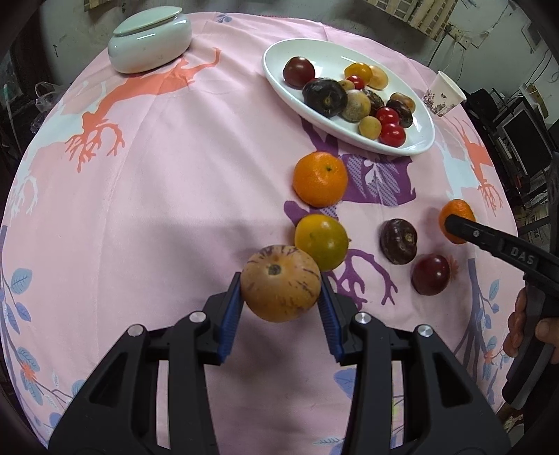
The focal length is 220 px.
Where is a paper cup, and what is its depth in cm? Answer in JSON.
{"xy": [443, 95], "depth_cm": 24.5}
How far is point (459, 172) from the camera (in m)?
0.252
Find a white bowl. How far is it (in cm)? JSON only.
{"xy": [331, 59], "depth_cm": 26.9}
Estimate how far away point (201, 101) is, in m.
0.197
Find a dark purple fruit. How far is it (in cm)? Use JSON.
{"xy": [398, 236], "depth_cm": 16.1}
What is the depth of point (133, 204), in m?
0.148
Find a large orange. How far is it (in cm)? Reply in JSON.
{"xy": [321, 174], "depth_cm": 15.4}
